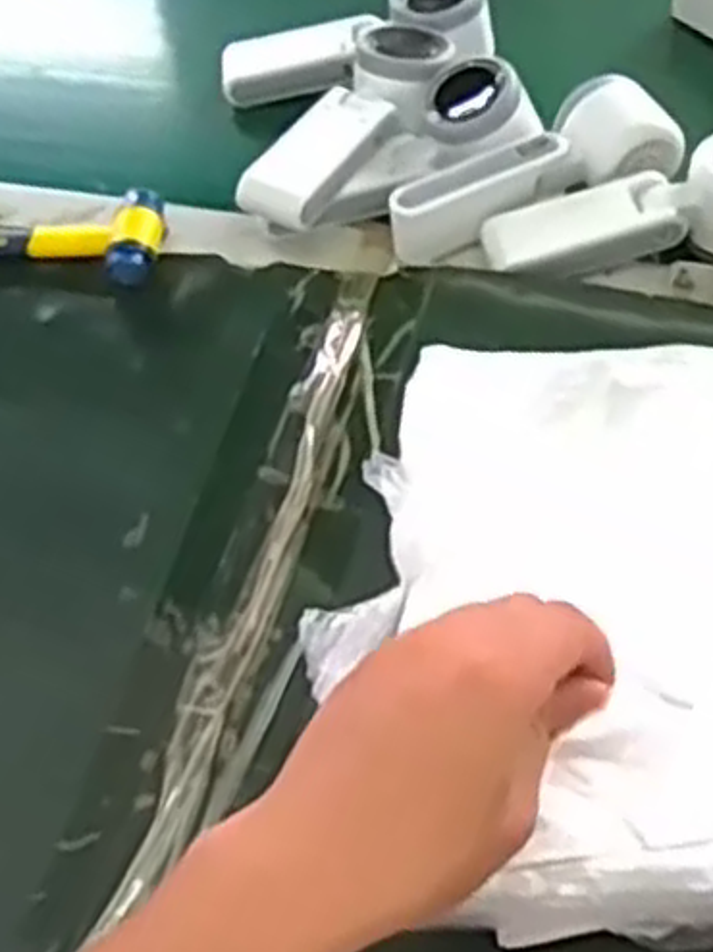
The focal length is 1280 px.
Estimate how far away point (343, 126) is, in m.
0.705
